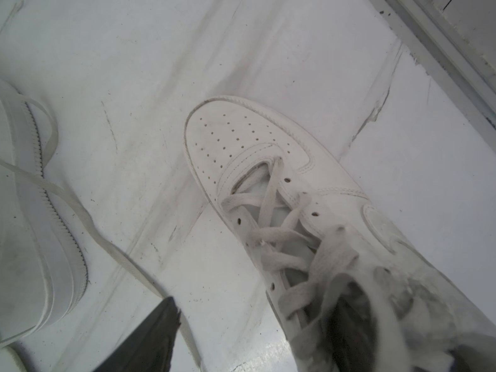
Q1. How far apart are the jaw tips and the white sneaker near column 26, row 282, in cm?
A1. 24

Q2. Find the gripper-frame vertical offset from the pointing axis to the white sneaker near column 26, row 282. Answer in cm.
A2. down by 7

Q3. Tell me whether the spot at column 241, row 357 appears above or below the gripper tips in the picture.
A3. Below

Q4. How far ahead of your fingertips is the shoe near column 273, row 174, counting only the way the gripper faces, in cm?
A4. 6

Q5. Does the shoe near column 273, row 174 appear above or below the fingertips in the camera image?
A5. Above

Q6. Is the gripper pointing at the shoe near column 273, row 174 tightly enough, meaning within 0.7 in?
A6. No

